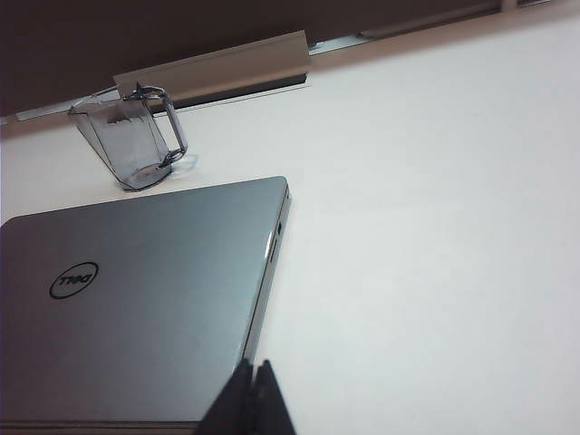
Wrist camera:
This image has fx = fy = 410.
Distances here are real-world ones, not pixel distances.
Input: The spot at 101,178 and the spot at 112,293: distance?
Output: 27.8 cm
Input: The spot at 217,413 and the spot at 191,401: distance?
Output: 15.5 cm
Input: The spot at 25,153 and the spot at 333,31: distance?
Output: 56.0 cm
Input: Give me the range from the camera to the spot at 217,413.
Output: 8.0 cm
